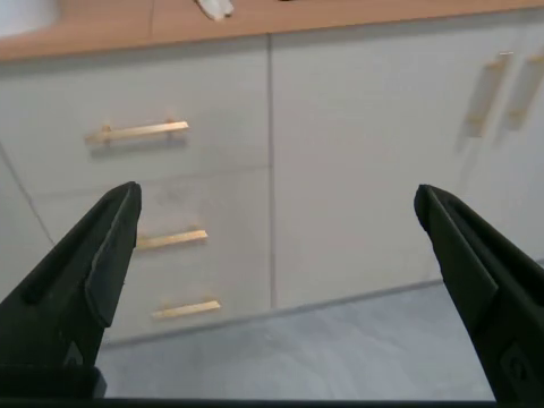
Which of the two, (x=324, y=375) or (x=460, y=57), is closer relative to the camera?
(x=460, y=57)

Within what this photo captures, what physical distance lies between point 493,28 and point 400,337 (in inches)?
30.66

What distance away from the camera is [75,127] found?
1.701 ft

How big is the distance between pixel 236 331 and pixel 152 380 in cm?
24.5

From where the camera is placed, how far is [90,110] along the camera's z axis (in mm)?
509

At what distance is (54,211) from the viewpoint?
59.6 centimetres

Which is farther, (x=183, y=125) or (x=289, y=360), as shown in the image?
(x=289, y=360)

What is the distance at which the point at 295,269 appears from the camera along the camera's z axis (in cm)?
85.3

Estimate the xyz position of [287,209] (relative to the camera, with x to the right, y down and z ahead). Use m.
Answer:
(0.028, 0.010, 0.728)

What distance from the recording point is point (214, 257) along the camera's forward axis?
2.492 ft

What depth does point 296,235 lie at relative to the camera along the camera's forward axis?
0.78m

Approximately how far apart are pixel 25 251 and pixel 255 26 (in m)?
0.55

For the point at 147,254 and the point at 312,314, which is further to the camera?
the point at 312,314

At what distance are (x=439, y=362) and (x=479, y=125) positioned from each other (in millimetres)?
627

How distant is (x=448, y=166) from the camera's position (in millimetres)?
779

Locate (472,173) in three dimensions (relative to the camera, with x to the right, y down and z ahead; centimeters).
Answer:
(43.3, -6.5, 82.1)

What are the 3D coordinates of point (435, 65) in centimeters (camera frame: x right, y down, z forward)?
(26.6, -22.7, 61.4)

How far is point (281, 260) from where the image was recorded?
82.0cm

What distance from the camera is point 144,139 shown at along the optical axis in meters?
0.56

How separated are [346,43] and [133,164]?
374 millimetres

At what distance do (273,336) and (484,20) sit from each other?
0.84 metres
